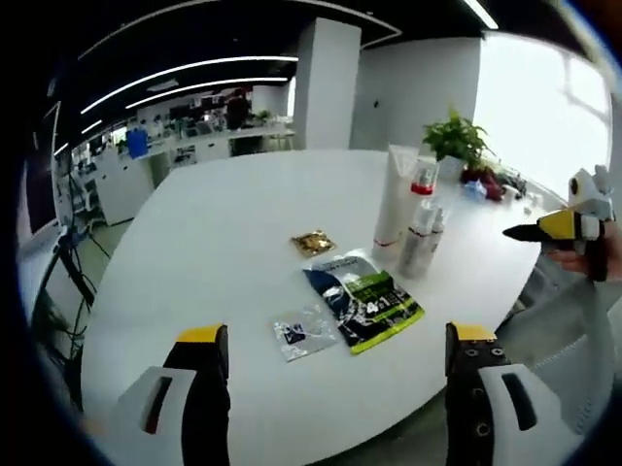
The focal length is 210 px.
Is it the case that the point at (x=341, y=280) lies farther from the camera than the point at (x=366, y=128)? Answer yes or no.
Answer: no
Camera distance of the point at (x=477, y=339)?
Answer: Roughly 7.4 centimeters.
Between the point at (x=323, y=110) and the point at (x=382, y=407), which is at greater depth?
Answer: The point at (x=323, y=110).
the point at (x=335, y=407) further than 8 centimeters from cam
Answer yes or no.
Answer: yes
